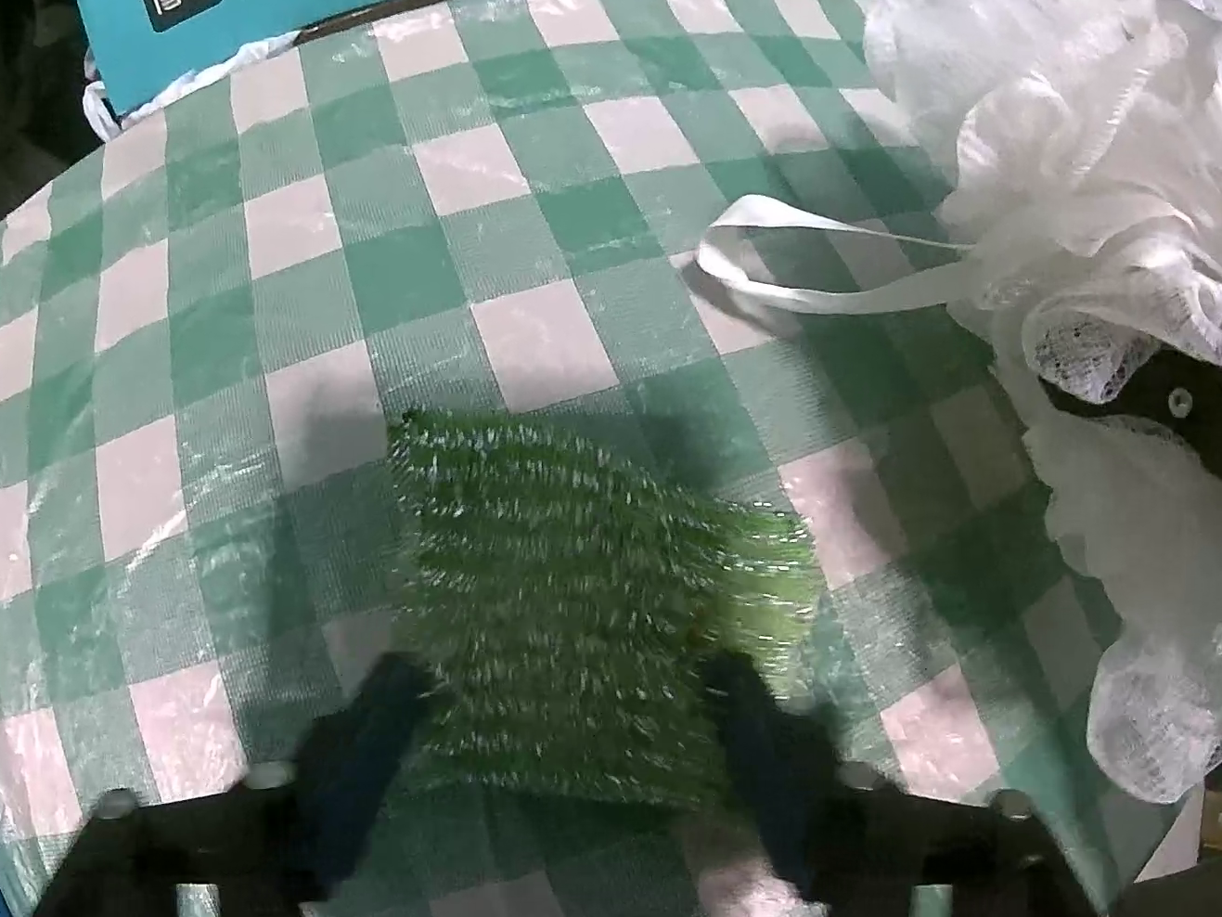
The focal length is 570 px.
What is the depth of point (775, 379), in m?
0.143
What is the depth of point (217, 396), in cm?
13.3
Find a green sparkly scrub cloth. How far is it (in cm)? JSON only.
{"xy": [576, 594], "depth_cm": 12.0}
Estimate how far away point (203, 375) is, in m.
0.134
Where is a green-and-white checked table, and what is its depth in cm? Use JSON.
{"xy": [303, 259], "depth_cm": 14.3}
